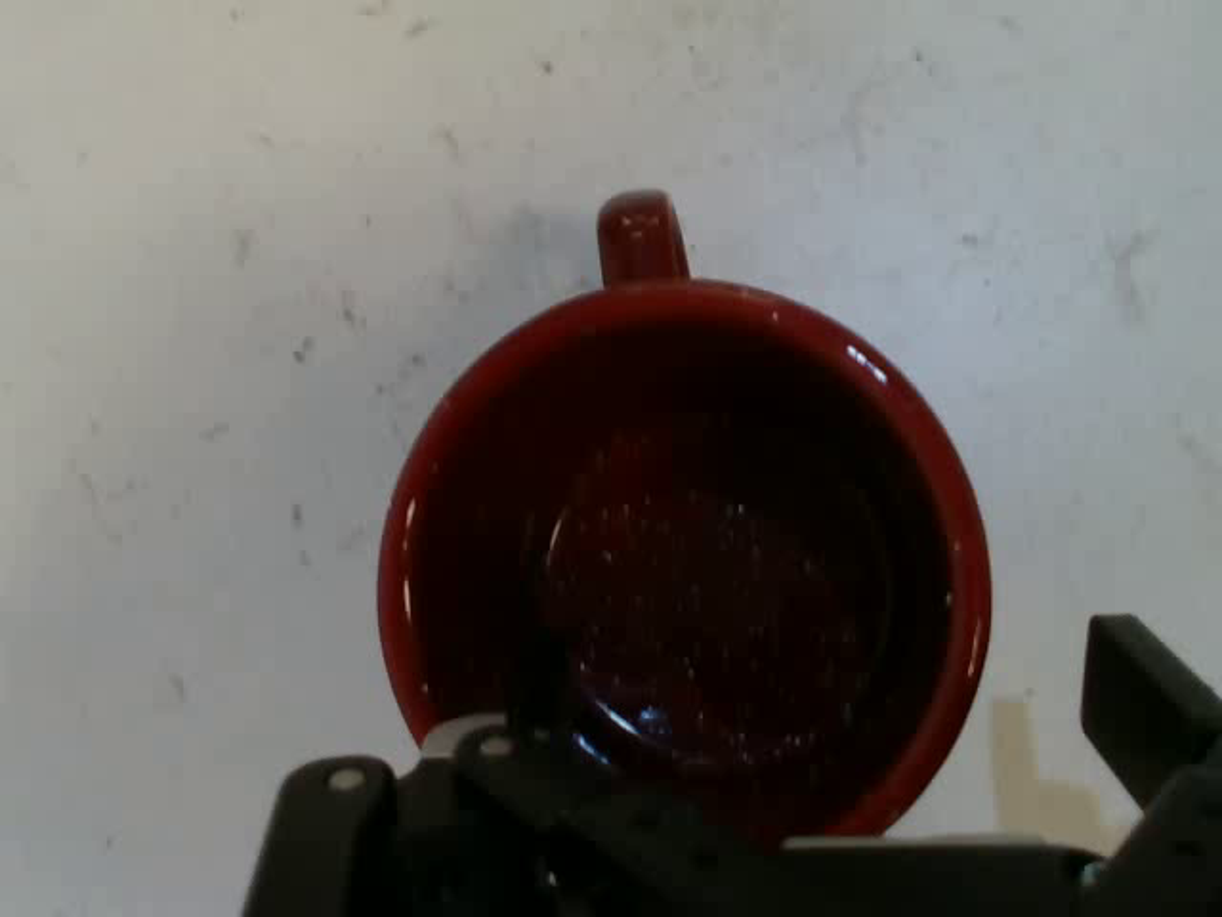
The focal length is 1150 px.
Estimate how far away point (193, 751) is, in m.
0.288
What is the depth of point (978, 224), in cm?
26.7
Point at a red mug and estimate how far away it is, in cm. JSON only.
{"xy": [684, 478], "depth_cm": 25.6}
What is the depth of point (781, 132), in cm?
27.7
